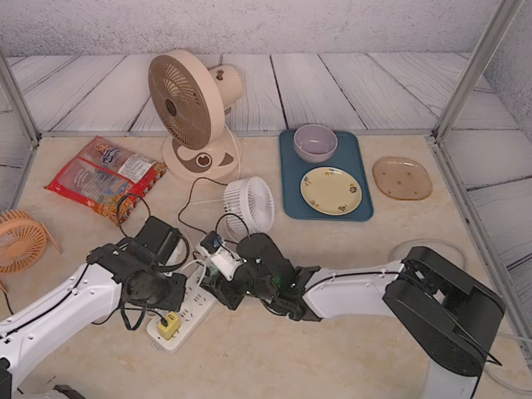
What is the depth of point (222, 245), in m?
0.792
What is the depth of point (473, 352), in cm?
46.5
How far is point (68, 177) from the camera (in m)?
1.087
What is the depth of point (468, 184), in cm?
116.2
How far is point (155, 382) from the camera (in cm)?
81.4
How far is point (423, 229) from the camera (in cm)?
103.2
